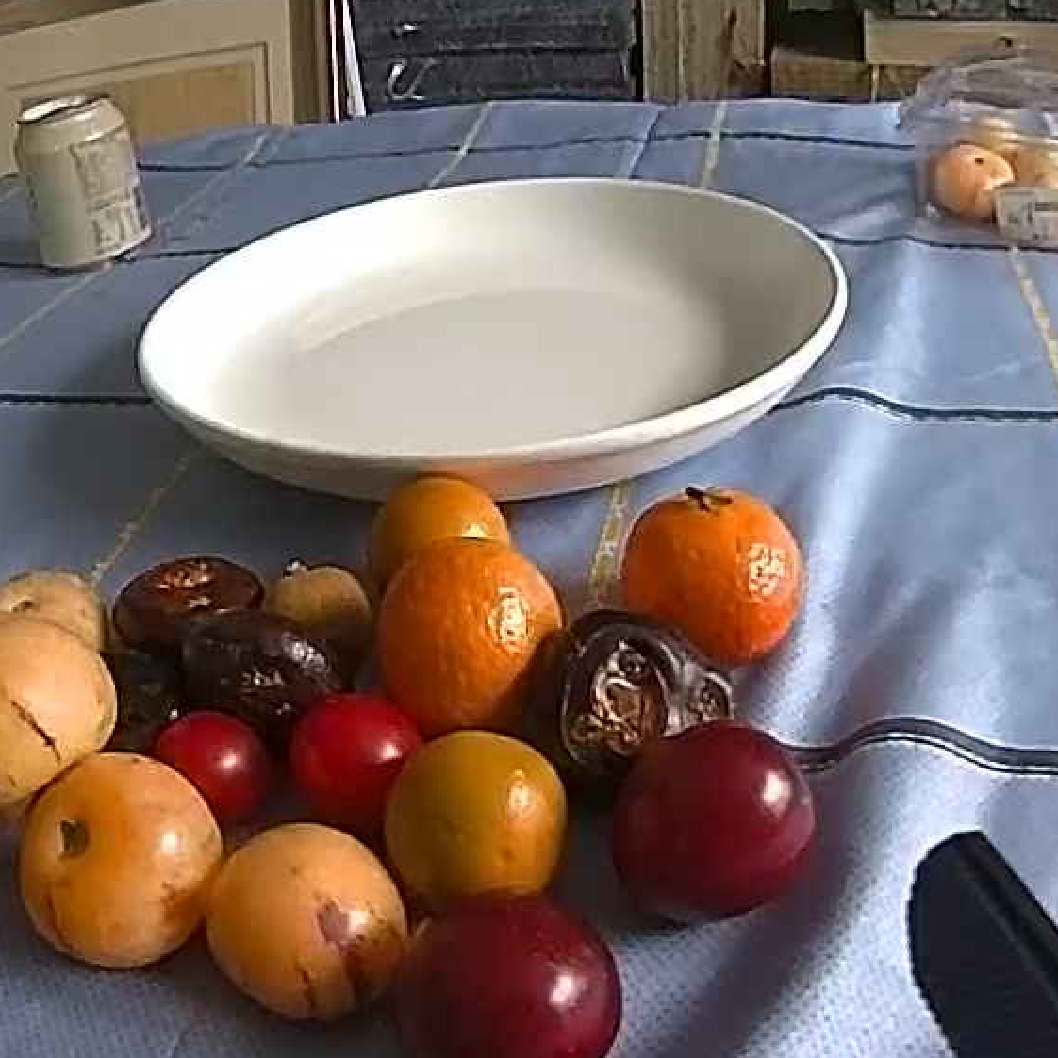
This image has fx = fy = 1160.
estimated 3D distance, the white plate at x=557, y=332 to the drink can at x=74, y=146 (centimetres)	29
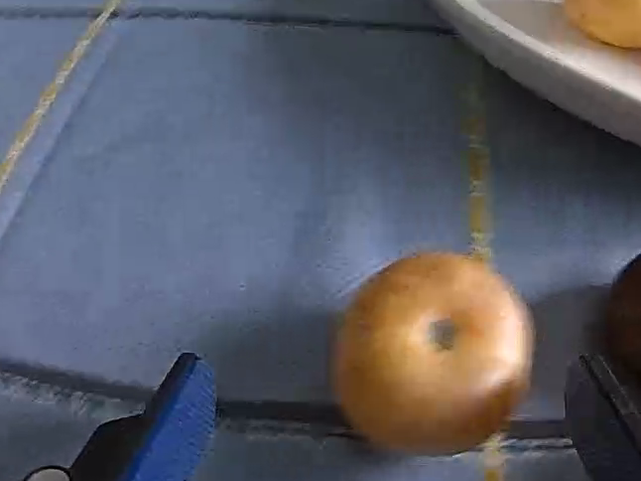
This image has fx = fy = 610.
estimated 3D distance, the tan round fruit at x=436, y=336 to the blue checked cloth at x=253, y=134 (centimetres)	11
